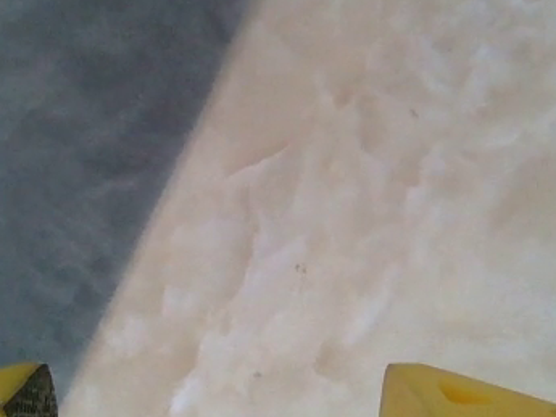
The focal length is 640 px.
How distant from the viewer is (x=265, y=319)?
217 mm

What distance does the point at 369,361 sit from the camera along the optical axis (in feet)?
0.690

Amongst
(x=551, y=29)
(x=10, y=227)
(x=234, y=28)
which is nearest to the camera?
(x=551, y=29)

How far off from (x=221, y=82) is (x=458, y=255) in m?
0.095

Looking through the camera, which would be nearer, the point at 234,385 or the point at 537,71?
the point at 537,71

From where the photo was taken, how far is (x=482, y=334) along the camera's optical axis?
20.3 cm

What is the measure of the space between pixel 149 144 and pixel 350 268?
8.2cm

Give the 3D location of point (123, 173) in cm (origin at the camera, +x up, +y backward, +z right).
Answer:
(1.3, -22.5, -5.6)

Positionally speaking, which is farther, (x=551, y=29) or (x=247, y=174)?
(x=247, y=174)

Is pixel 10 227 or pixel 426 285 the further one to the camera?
pixel 10 227

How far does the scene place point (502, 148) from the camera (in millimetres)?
197

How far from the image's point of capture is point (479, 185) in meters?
0.199

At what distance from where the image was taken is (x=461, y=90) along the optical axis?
19.9 cm

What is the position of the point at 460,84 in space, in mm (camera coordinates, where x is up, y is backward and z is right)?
(38, -198, 56)

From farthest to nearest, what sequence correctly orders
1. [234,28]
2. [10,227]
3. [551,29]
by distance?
[10,227], [234,28], [551,29]

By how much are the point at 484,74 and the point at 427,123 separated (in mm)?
22

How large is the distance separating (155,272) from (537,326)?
0.123 metres

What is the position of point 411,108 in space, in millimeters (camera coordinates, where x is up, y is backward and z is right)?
(32, -202, 42)

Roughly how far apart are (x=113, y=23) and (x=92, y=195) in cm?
6.4

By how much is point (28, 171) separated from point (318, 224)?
0.368 feet

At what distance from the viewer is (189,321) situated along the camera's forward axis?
0.223 meters

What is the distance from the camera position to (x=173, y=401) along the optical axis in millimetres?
226

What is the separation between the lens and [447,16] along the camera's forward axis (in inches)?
7.78
